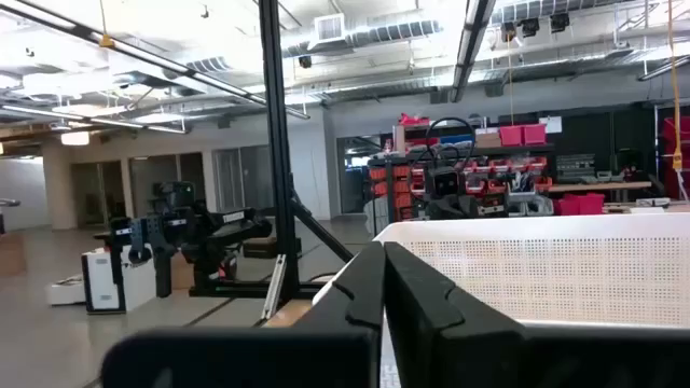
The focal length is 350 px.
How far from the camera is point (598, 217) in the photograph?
0.384 metres

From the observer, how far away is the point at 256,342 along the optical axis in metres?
0.035

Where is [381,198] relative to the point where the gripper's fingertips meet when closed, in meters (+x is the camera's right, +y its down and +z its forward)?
(0.269, 0.004, 2.704)

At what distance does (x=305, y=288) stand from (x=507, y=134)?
1.841 meters

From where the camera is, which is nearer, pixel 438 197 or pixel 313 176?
pixel 438 197

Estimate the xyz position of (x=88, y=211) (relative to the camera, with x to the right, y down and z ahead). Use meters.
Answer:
(-3.879, 0.236, 5.211)

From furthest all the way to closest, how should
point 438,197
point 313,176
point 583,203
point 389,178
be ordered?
1. point 313,176
2. point 389,178
3. point 583,203
4. point 438,197

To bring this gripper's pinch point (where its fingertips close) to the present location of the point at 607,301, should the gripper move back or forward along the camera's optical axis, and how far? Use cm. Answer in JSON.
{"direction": "forward", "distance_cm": 26.9}

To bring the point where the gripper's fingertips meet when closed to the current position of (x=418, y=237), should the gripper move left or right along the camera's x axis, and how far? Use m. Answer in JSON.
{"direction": "right", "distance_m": 0.079}

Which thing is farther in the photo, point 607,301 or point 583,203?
point 583,203

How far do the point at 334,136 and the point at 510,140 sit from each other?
3.237 metres

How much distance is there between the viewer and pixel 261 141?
5.051 meters

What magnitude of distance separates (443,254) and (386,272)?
0.359 metres

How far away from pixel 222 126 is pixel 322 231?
4777 millimetres

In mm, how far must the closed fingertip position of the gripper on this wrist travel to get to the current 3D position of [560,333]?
75

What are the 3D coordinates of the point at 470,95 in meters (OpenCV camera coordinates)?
(1.699, -1.377, 4.756)

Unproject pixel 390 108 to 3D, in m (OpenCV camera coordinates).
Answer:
(0.641, -1.264, 5.026)

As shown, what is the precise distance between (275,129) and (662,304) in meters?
0.698

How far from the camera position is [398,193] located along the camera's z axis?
2725mm

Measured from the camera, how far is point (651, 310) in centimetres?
36.7

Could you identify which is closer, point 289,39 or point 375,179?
point 375,179

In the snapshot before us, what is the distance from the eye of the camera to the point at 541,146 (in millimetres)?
2130

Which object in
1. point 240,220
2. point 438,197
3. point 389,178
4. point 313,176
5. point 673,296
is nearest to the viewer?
point 673,296

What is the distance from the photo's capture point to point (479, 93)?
4.735m

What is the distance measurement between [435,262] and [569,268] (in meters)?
0.147

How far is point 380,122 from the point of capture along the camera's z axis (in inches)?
198.59

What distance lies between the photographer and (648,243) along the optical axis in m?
0.370
